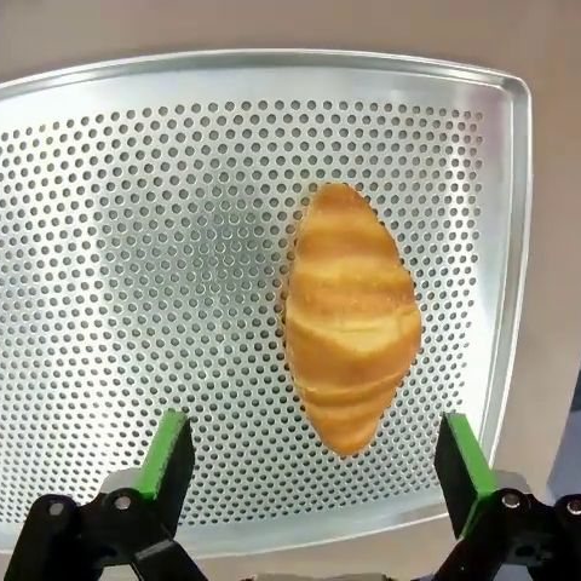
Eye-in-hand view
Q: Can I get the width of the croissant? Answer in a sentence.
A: The physical width of the croissant comes out to 66 millimeters.
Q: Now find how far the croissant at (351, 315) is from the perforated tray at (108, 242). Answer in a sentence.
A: The direct distance between the perforated tray and the croissant works out to 126 millimeters.
